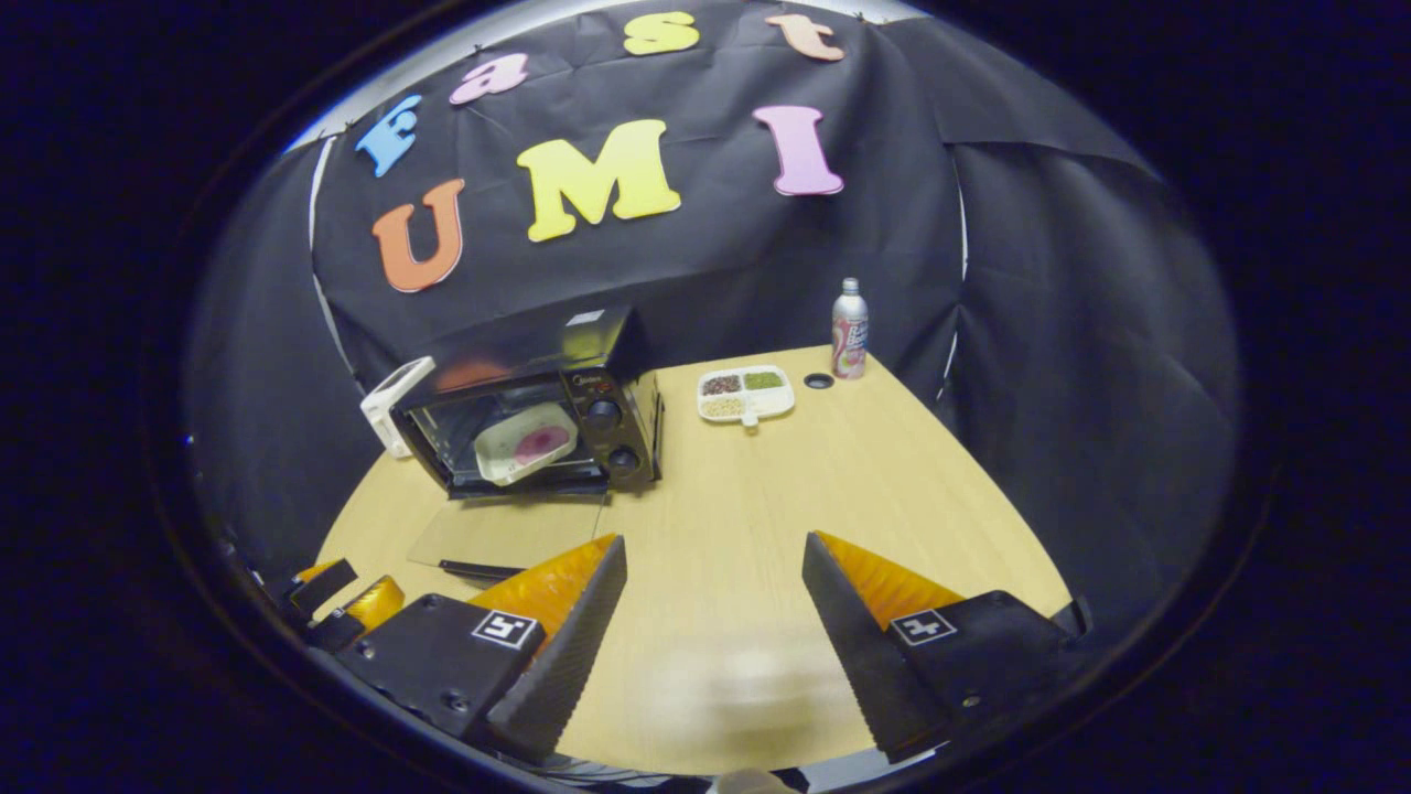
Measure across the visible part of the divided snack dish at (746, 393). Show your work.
Real span ≈ 16.1 cm
Edges: (697, 403), (792, 391)
Span in pixels = sqrt((792 - 697)^2 + (403 - 391)^2) = 96 px
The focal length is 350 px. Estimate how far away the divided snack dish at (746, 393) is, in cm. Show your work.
Distance = focal length * real span / span in pixels = 350 * 16.1 / 96 = 58.7 cm
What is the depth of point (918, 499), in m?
0.354
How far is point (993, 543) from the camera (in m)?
0.265
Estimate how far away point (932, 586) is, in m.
0.085
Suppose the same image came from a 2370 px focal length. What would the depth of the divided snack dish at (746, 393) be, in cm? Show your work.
Distance = focal length * real span / span in pixels = 2370 * 16.1 / 96 = 397.5 cm
